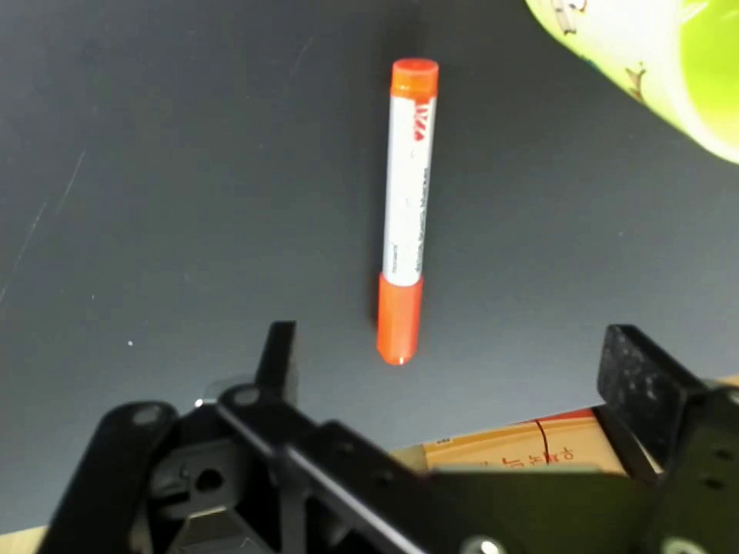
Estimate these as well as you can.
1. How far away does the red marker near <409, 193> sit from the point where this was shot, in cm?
23
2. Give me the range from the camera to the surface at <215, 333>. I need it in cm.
27
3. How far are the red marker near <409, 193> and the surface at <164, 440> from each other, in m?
0.15
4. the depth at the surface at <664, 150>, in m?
0.24
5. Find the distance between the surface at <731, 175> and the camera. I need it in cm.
25
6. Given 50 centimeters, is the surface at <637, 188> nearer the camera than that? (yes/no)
yes
